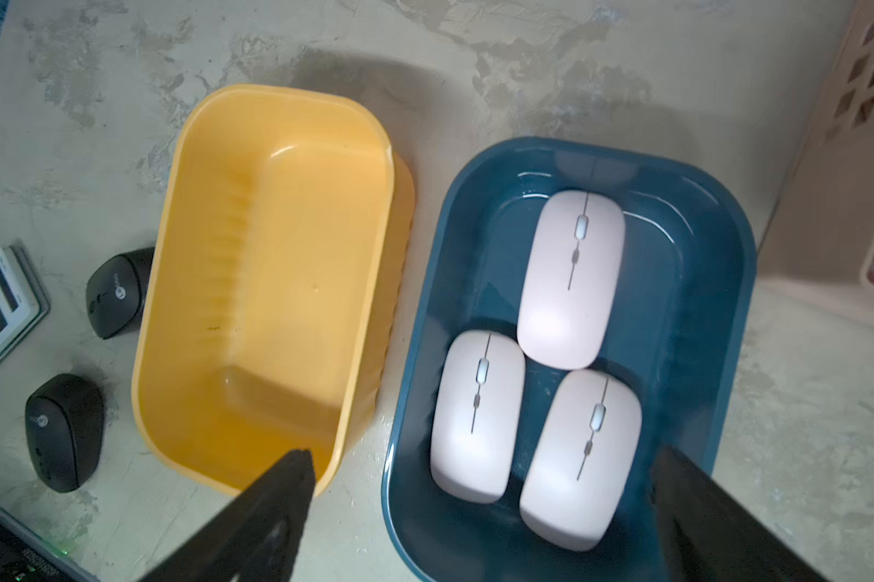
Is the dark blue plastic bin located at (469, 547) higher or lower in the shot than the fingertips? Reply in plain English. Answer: The dark blue plastic bin located at (469, 547) is lower in the shot.
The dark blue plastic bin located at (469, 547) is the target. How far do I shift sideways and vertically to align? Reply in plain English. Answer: Needs 1.0 cm to the left and 16.7 cm down to point at the dark blue plastic bin located at (469, 547).
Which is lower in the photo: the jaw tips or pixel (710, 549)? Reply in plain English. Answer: In the photo, pixel (710, 549) appears lower than the jaw tips.
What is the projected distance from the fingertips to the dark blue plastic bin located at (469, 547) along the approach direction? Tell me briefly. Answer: It's 7.5 cm.
